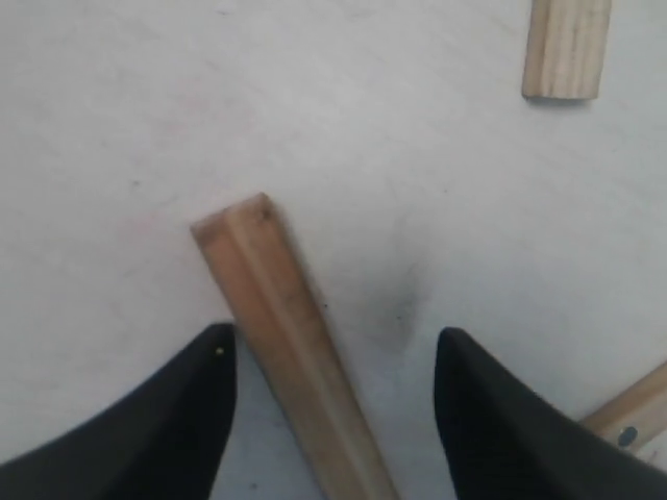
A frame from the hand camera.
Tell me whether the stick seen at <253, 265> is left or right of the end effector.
left
